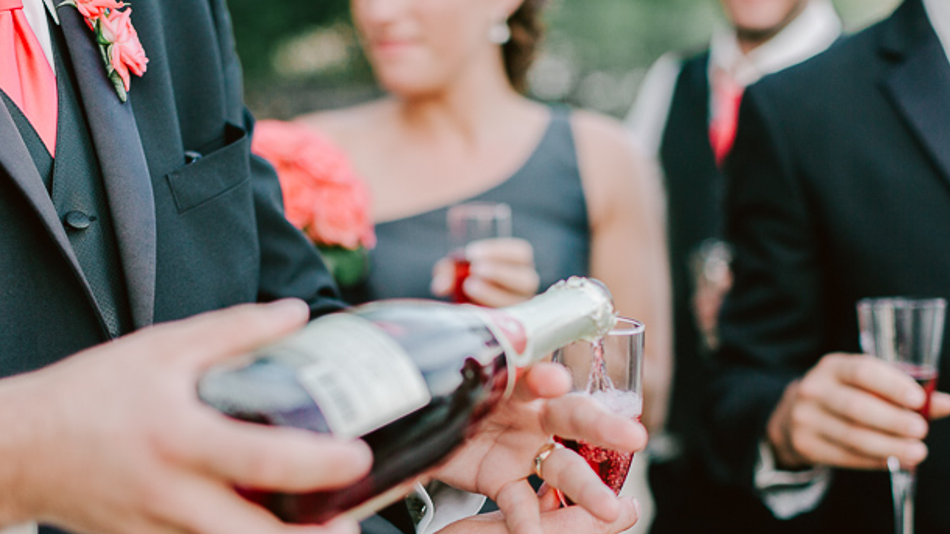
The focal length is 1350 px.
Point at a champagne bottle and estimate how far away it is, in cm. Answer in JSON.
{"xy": [397, 383], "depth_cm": 64.9}
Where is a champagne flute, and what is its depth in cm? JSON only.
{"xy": [620, 397], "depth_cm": 92.1}
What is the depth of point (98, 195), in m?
0.87
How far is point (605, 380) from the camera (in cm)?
92.0
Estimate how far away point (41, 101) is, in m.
0.84
